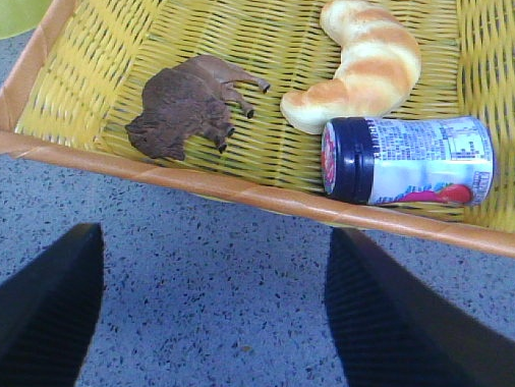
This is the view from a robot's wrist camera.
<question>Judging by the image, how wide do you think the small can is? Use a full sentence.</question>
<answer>The width of the small can is 0.043 m.</answer>
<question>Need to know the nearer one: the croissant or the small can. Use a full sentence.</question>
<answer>Of the small can and the croissant, the one nearer the lens is the small can.</answer>
